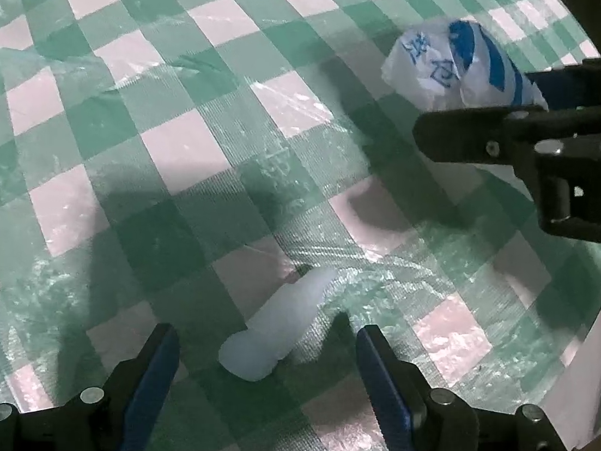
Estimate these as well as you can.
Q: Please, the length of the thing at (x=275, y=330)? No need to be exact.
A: 60 mm
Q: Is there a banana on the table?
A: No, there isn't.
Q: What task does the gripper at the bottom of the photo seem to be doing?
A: Picking up a small whitish object
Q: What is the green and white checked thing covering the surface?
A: It is a checked tablecloth.
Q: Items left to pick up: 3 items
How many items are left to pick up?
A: There are 3 items left to pick up.
